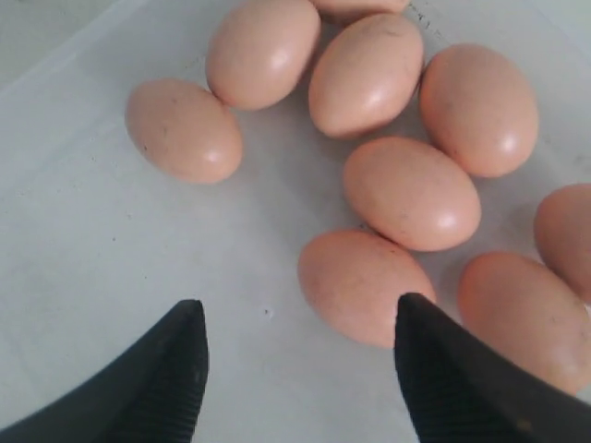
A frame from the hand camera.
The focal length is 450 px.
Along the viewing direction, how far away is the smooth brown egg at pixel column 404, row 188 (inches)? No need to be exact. Looks like 7 inches.
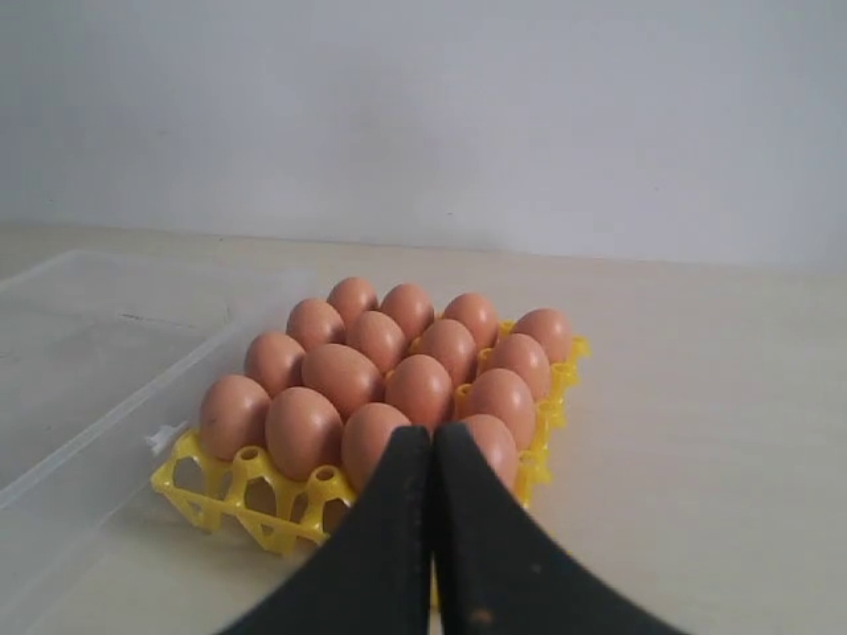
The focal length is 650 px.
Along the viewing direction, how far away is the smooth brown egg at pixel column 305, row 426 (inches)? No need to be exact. Looks like 14 inches.
